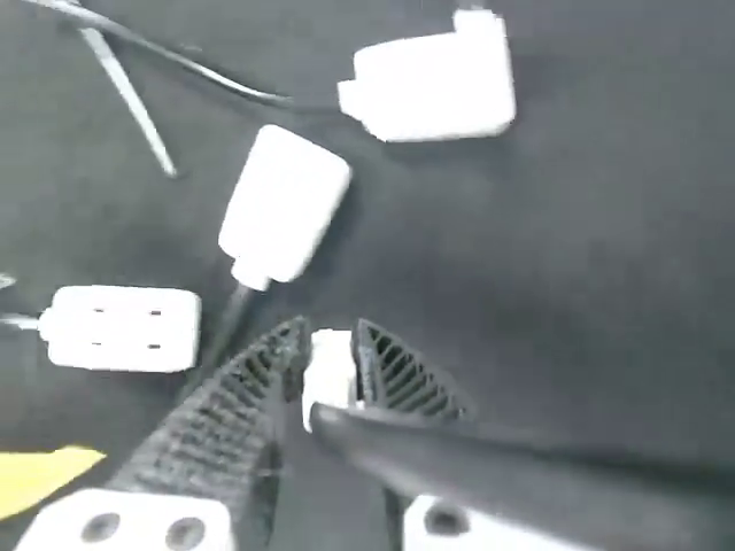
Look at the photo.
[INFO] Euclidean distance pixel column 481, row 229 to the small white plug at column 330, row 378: 11 cm
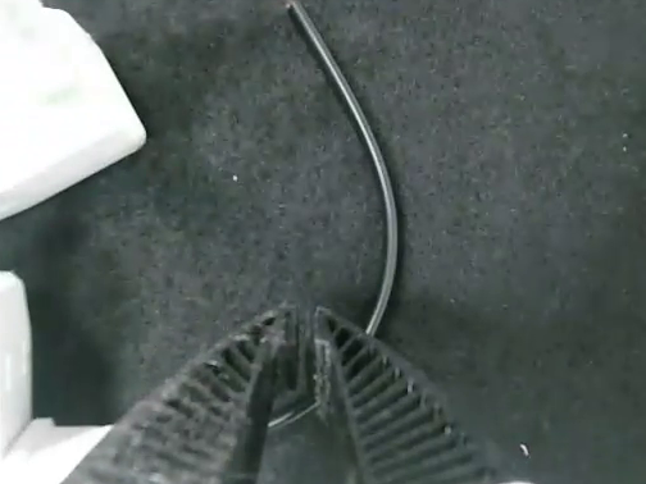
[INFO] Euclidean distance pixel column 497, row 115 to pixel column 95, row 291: 13 cm
